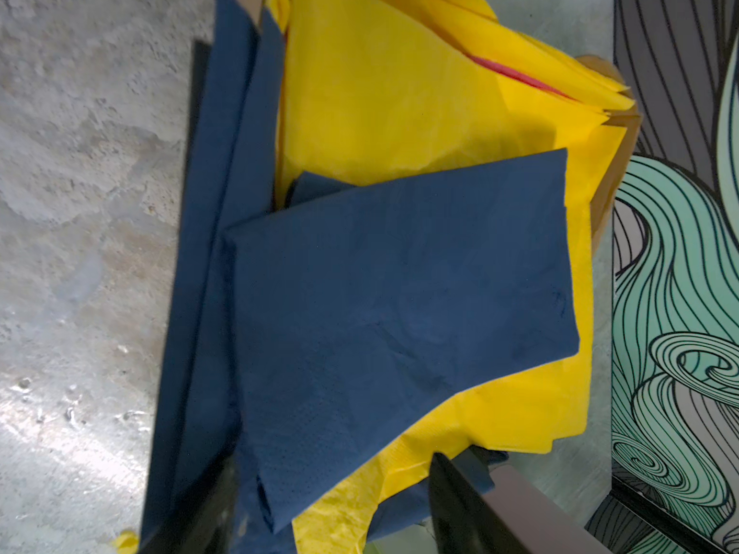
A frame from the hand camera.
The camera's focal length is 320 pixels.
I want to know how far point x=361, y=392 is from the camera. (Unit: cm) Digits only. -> 11.4
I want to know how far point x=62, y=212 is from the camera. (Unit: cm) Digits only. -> 10.2
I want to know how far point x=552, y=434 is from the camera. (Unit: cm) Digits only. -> 22.4
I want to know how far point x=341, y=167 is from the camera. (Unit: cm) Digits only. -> 11.3
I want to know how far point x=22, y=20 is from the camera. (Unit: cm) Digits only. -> 8.6
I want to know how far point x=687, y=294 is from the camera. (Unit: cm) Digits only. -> 40.3
